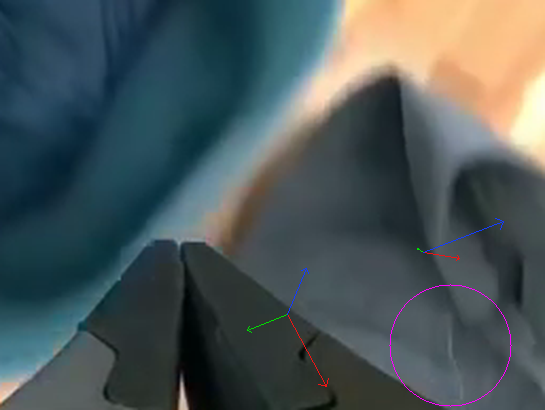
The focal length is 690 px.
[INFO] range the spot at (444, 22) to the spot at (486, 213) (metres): 0.099
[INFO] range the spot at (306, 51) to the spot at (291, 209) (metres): 0.108
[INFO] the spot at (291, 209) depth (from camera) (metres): 0.303
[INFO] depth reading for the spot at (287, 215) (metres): 0.304
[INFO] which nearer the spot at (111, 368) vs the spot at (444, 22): spot at (111, 368)
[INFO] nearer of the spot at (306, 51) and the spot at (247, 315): spot at (247, 315)
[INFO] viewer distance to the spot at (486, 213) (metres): 0.292
